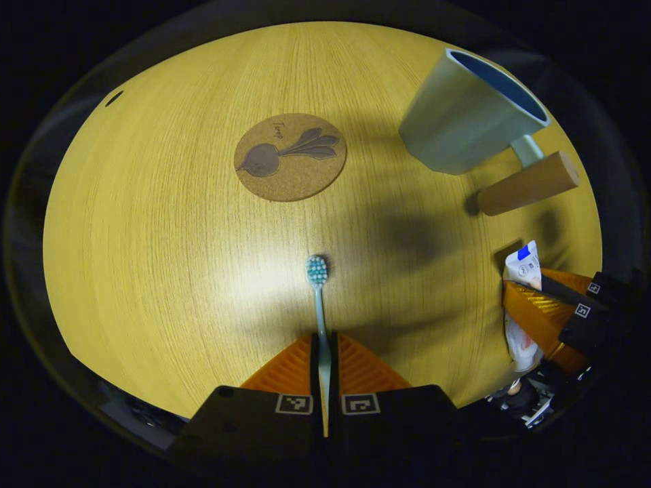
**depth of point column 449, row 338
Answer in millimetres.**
135

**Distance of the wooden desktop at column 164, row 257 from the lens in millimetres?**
135

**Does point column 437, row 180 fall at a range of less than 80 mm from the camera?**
Nope.

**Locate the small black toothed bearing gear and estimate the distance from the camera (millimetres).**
Not in frame.

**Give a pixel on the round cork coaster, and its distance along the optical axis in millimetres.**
column 290, row 156, 139 mm

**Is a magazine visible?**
Nope.

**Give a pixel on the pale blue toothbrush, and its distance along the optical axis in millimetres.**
column 319, row 298, 133 mm

